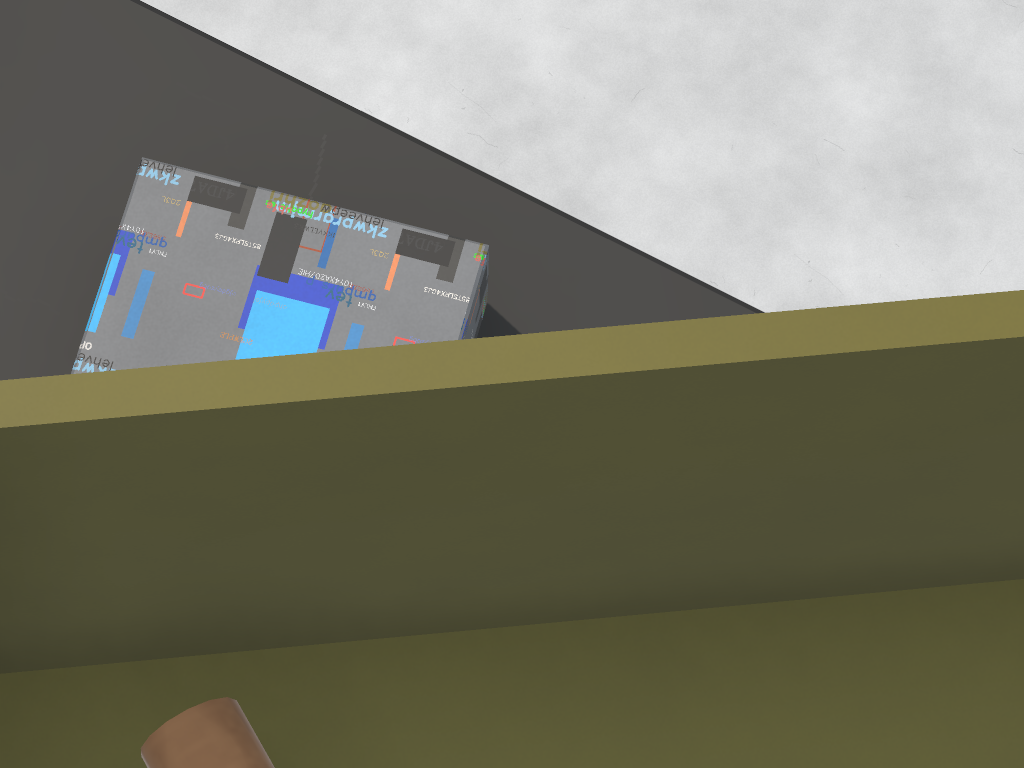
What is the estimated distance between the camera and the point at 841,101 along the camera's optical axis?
72.45 inches

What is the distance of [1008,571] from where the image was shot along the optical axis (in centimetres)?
87.8

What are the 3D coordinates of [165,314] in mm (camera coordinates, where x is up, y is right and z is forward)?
(16, -81, 867)

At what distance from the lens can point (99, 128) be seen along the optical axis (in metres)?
0.924

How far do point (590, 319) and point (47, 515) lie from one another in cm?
18.7

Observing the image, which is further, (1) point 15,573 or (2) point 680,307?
(2) point 680,307

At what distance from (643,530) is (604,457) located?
53 mm

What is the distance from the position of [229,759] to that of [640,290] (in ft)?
0.542

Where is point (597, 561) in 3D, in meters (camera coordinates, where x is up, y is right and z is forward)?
(-0.040, 0.019, 0.837)

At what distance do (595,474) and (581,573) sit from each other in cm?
6.9

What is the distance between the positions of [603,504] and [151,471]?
105mm

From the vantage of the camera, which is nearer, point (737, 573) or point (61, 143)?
point (737, 573)

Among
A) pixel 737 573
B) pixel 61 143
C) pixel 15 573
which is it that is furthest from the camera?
pixel 61 143

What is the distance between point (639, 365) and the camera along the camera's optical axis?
723 millimetres

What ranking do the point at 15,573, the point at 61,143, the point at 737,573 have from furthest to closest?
the point at 61,143, the point at 737,573, the point at 15,573

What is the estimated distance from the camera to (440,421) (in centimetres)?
73.9

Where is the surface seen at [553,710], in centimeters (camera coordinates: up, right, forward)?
(-7.7, 1.0, 87.2)

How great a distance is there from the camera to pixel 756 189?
5.980 ft

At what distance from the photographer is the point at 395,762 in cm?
86.7

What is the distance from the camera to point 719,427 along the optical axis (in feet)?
2.491

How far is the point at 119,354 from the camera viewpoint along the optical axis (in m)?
0.864

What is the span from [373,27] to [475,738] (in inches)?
40.02
